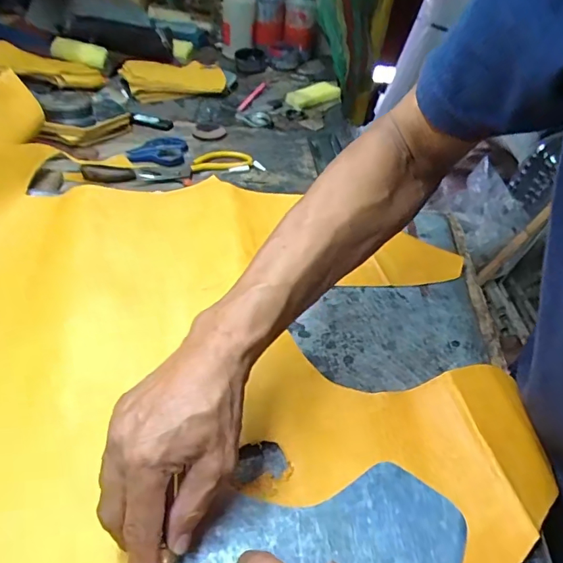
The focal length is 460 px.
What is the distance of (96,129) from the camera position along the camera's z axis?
0.702m

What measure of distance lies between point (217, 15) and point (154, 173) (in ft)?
1.962

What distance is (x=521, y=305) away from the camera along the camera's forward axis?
1691mm

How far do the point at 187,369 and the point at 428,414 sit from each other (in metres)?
0.217

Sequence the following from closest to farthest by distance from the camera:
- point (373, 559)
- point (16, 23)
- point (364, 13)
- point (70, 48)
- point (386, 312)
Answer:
point (373, 559)
point (386, 312)
point (70, 48)
point (16, 23)
point (364, 13)

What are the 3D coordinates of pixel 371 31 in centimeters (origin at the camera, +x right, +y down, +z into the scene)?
(24.1, -67.2, 122.9)

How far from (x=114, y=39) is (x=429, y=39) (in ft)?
4.424

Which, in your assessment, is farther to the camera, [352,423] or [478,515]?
[352,423]

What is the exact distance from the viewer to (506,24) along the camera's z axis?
0.838 ft

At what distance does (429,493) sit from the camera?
34.8 cm

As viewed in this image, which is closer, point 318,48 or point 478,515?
point 478,515

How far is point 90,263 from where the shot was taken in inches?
19.35

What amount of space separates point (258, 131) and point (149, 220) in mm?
362

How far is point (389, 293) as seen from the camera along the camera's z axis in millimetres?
495

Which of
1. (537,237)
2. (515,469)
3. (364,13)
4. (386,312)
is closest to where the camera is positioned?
(515,469)

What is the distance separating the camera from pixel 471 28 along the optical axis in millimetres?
273

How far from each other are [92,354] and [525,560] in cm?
38.5

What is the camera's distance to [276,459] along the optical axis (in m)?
0.362

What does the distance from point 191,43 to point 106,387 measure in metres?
0.928

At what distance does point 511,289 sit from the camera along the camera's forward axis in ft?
5.580

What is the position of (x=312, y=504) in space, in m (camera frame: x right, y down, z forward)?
(0.023, 0.165, 0.339)

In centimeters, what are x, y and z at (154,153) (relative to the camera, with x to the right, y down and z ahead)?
(-19.8, -20.0, 71.5)

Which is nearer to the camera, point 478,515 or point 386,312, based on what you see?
point 478,515
